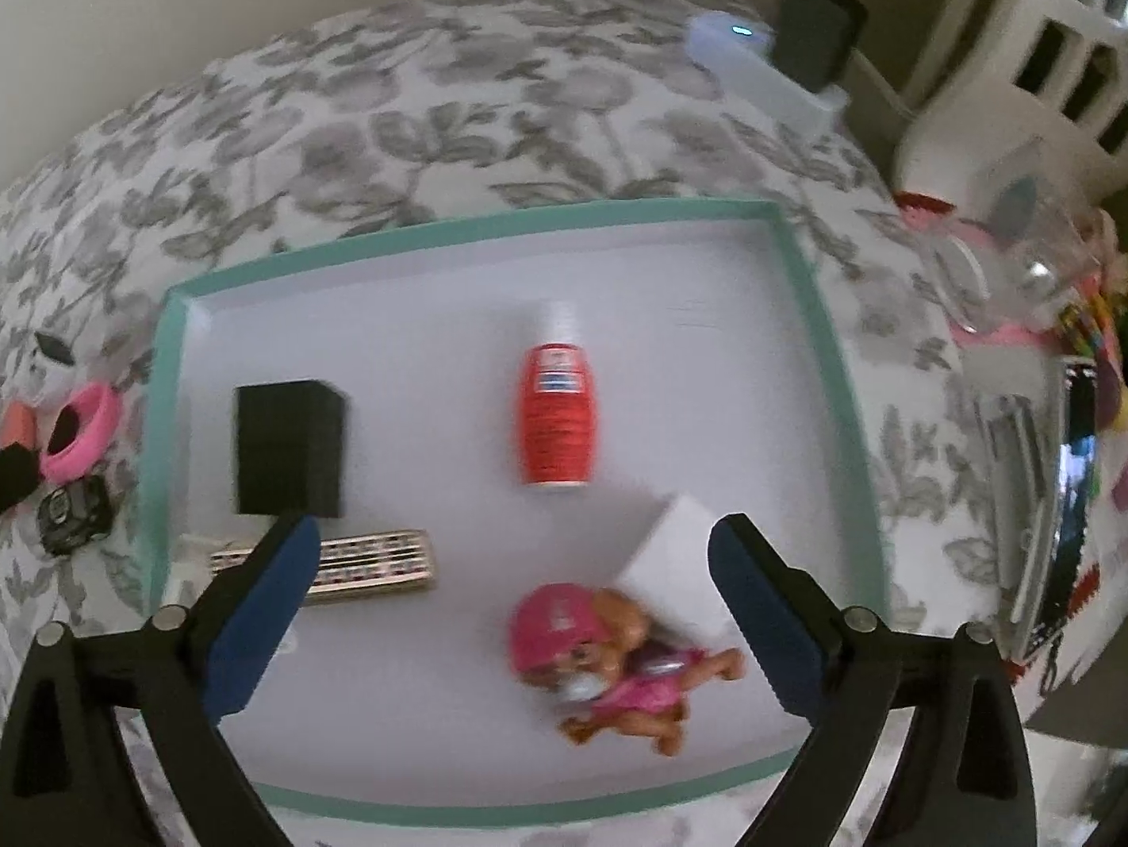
<question>Does dragging the patterned flat box at 374,566 rightward take it away from the middle of the image?</question>
<answer>no</answer>
<question>If this image were projected onto a thin screen and watched from in front of the screen, would the black block at 288,445 appear to the left or right of the toy puppy at 600,656?</question>
<answer>left</answer>
